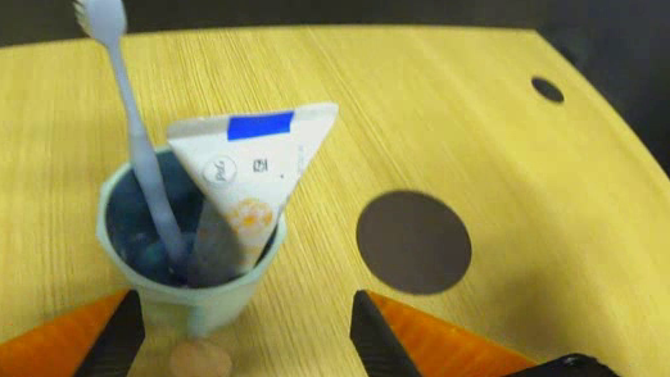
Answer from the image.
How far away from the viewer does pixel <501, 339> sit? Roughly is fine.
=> I'd say 28 cm.
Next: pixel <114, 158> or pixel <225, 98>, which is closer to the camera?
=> That would be pixel <114, 158>.
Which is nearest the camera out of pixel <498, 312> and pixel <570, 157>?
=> Pixel <498, 312>, it seems.
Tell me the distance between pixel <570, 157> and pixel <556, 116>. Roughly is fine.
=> Just about 8 cm.
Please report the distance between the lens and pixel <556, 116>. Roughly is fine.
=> It's 49 cm away.
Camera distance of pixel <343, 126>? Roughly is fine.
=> The camera is 37 cm from pixel <343, 126>.
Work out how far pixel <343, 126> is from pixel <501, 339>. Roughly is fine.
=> I get 25 cm.
